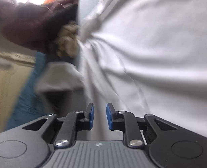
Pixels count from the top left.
At what distance from the camera does point (x=160, y=141) appear? In mm, please. Roughly is fine. -> 58 mm
So which is further, point (x=156, y=125) or point (x=103, y=136)? -> Point (x=103, y=136)
How much distance separates the camera from point (x=11, y=144)? In mm, please. Roughly is fine. -> 48 mm
how about point (x=41, y=154), is it farther than 30 mm from the camera
(yes/no) -> Yes
How far away from the viewer does point (x=61, y=138) sit? In mm, please. Roughly is fine. -> 62 mm
depth from camera for point (x=146, y=109)
In mm, please. Roughly is fine. -> 193 mm
Distance from point (x=156, y=125) to point (x=160, y=141)? In mm, please. Roughly is fine. -> 20 mm
Find the distance between point (x=103, y=136) and point (x=41, y=154). In mm, please. Roughly is fine. -> 248 mm
